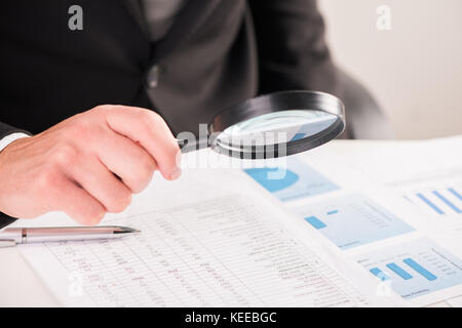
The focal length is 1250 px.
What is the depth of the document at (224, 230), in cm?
80.7
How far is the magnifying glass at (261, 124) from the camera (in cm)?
83.3
